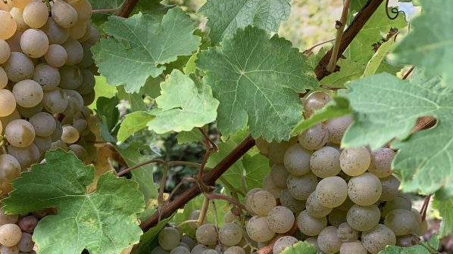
the large green vine leaf at 76,212 camera range - 60 cm
